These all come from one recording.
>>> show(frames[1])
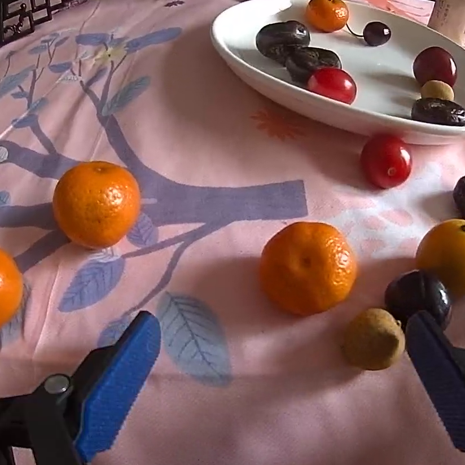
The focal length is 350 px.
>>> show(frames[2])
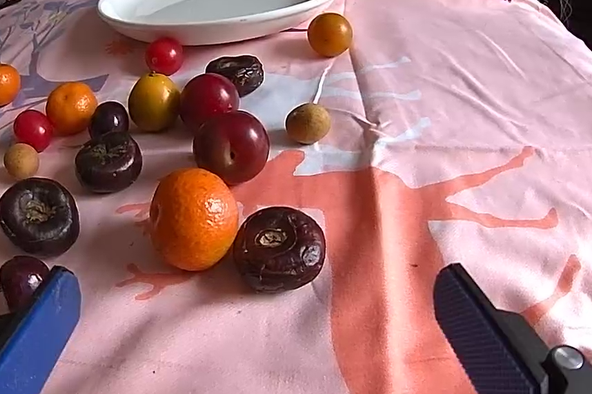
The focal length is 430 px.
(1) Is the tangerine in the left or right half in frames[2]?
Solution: Left.
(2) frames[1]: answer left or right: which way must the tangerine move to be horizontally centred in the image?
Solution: Left.
